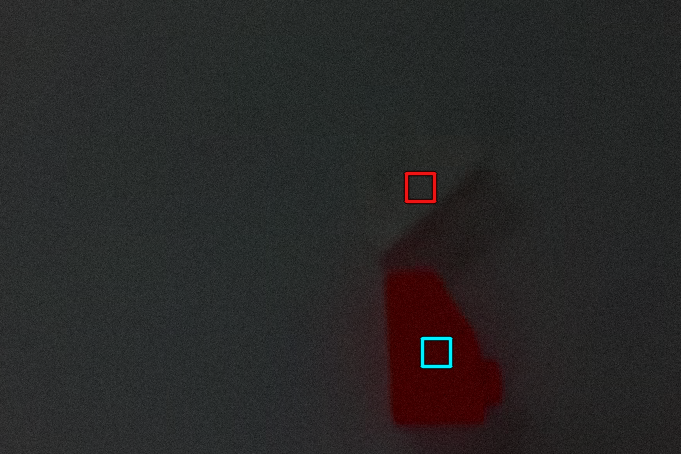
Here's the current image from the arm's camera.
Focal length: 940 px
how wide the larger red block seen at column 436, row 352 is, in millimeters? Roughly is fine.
That'd be about 20 mm.
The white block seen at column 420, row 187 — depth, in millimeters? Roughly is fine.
211 mm or so.
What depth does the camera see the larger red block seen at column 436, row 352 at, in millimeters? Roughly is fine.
About 205 mm.
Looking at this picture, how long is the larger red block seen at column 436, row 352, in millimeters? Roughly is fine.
It measures roughly 32 mm.
